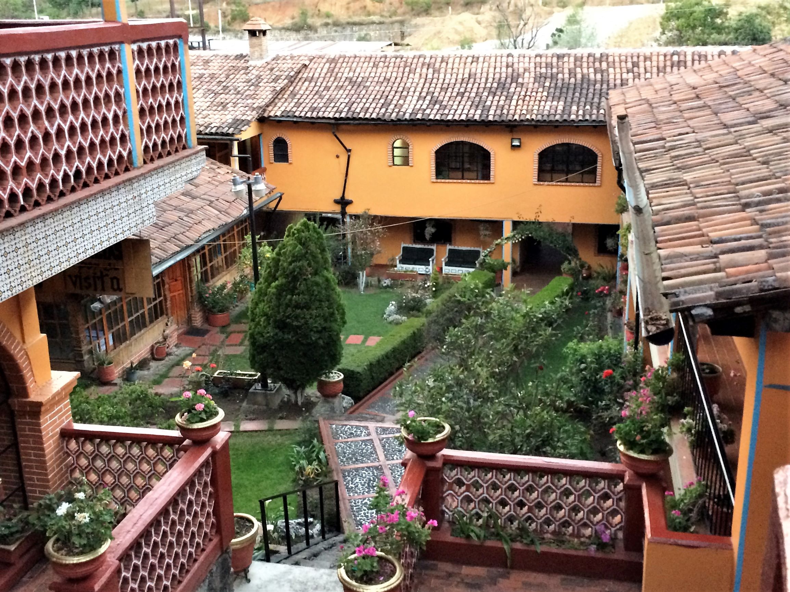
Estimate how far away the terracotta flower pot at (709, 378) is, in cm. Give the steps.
Edges: (701, 362), (712, 398)
Actual size ≈ 33.0 cm
Size in pixels = sqrt((712 - 701)^2 + (398 - 362)^2) = 38 px
Focal length ≈ 820 px
Distance from the camera = focal length * actual size / size in pixels = 820 * 33.0 / 38 = 712.1 cm
